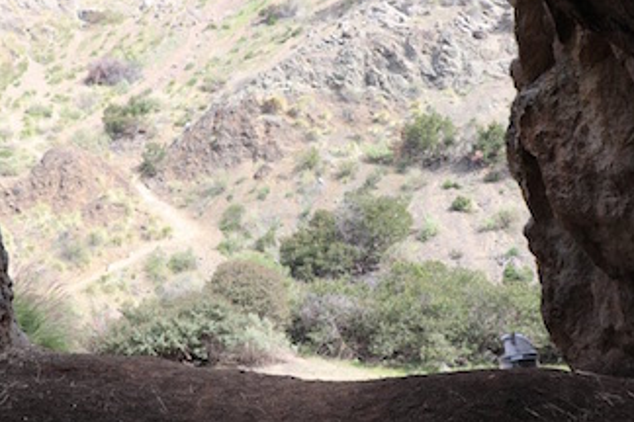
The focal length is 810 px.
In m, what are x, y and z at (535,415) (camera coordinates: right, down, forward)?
(1.43, 1.34, 5.57)

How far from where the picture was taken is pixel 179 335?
13427 millimetres

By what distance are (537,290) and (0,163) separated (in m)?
22.6

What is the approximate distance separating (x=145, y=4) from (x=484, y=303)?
3940 cm

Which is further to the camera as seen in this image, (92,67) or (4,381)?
(92,67)

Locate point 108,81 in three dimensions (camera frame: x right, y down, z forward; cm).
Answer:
(-1156, -720, 4390)

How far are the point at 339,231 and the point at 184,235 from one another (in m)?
6.75

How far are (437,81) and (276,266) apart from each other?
1672cm

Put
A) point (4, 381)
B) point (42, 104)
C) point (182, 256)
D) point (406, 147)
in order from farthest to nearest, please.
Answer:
point (42, 104)
point (406, 147)
point (182, 256)
point (4, 381)

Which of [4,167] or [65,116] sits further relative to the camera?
[65,116]

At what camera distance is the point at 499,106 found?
35.5 m

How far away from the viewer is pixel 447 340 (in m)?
17.7

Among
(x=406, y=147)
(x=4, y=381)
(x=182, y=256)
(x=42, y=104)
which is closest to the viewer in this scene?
(x=4, y=381)

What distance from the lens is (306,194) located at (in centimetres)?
3300

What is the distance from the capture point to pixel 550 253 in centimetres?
870

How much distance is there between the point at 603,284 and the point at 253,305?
384 inches

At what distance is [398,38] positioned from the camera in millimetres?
39318

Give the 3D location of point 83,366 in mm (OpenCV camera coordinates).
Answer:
(-2015, 1334, 6999)

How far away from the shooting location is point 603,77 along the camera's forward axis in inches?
290

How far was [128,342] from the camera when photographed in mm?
13400

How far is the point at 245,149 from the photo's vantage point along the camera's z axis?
3587 cm

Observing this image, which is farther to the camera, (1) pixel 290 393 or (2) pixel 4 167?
(2) pixel 4 167

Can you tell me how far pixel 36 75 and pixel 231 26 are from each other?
39.2 ft
